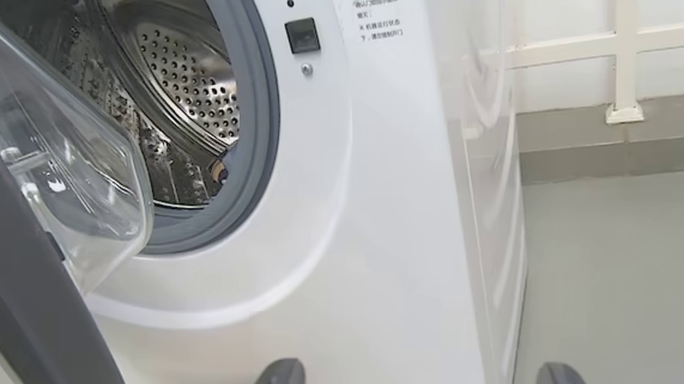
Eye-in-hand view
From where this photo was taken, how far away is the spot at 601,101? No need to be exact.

About 1055 mm.

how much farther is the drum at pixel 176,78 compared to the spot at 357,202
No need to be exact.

About 328 mm.

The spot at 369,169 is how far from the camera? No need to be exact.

About 424 mm.

